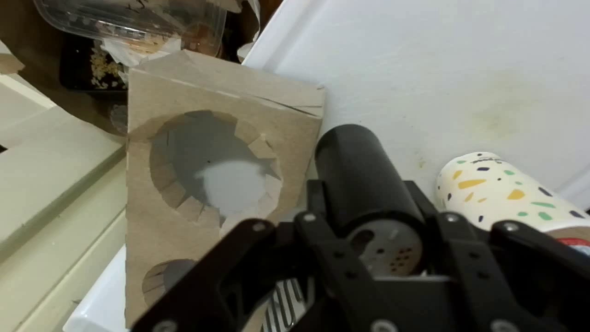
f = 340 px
Prompt: Along the viewing direction, how far away is the smooth black cylinder at (364, 171)?
(a) 33.2 cm
(b) 15.2 cm
(c) 22.4 cm
Response: (b) 15.2 cm

Prompt: the smooth white cutting board at (415, 69) vs pixel (6, 240), which is further away
(a) pixel (6, 240)
(b) the smooth white cutting board at (415, 69)
Response: (a) pixel (6, 240)

Prompt: Do you think pixel (532, 172) or the matte brown cardboard box at (184, 235) is closer to the camera?
(a) the matte brown cardboard box at (184, 235)
(b) pixel (532, 172)
Response: (a) the matte brown cardboard box at (184, 235)

Prompt: Is the distance from the camera to pixel (385, 247) smaller than the distance from the camera to pixel (183, 301)?
(a) Yes
(b) No
Response: (b) No

Prompt: distance camera pixel (425, 115)
(a) 26.1 cm
(b) 12.2 cm
Response: (a) 26.1 cm

Prompt: How far does the camera sit from pixel (209, 286)?
(a) 9.0 cm
(b) 25.7 cm
(c) 15.2 cm
Response: (a) 9.0 cm

